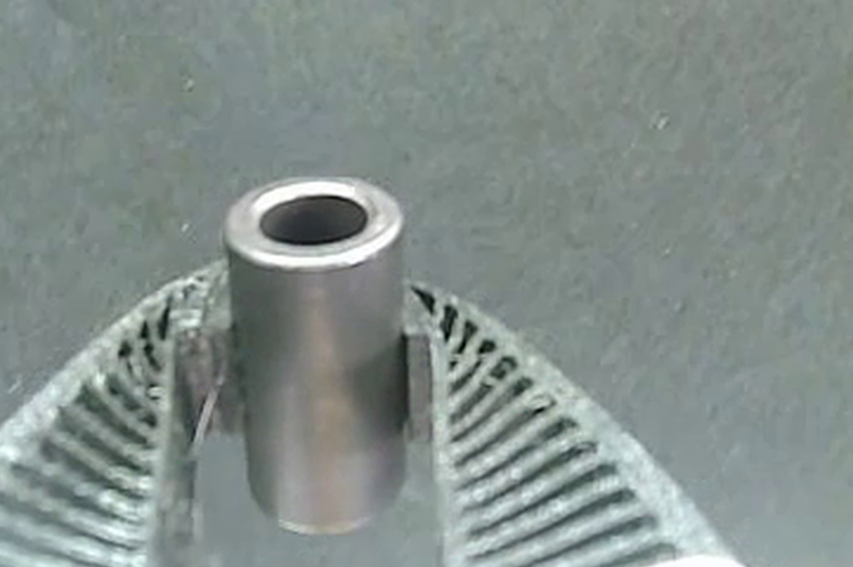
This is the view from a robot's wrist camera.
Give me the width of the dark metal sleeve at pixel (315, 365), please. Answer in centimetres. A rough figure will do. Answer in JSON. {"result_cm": 2}
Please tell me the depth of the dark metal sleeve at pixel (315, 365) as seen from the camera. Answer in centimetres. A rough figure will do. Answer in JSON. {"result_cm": 11}
